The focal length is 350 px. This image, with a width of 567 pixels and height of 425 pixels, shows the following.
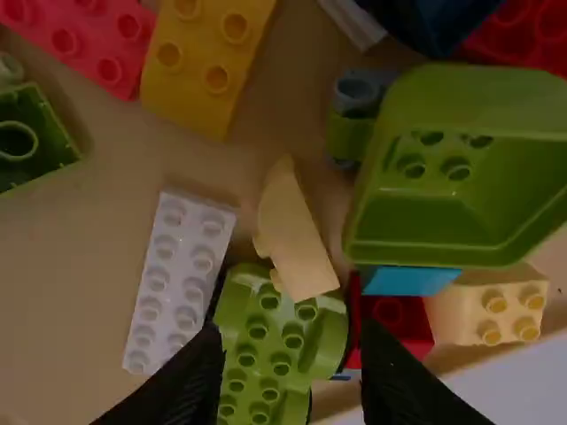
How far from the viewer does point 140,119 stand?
5.38 inches

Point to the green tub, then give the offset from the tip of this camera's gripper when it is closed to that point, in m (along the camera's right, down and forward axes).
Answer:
[461,98], offset (0.041, -0.063, -0.012)

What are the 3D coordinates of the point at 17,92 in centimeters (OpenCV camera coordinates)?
(-9.4, -4.3, 11.8)

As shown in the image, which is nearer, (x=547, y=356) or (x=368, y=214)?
(x=368, y=214)

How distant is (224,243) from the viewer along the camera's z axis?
5.73 inches

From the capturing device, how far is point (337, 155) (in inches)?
4.81

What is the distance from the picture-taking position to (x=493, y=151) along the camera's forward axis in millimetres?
115

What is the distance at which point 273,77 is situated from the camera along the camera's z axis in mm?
132

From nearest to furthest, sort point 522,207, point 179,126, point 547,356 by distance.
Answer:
point 522,207 → point 179,126 → point 547,356

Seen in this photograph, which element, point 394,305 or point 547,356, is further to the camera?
point 547,356

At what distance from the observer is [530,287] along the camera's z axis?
147 millimetres

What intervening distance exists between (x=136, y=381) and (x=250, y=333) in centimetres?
8.5

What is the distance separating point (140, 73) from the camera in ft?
0.401

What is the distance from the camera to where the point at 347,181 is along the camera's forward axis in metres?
0.147

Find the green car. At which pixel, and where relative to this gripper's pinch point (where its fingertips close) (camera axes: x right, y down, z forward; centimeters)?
(252,332), offset (-1.7, 1.5, 5.3)

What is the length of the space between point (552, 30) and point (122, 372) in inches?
9.17

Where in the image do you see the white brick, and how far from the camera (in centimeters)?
(178, 283), 15.2 centimeters

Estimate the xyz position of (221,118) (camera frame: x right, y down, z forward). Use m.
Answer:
(-0.024, -0.034, 0.120)

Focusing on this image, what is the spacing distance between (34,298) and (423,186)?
0.183m

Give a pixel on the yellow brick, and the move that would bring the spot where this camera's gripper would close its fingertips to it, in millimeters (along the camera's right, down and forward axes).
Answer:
[208, 62], offset (-27, -84, 17)
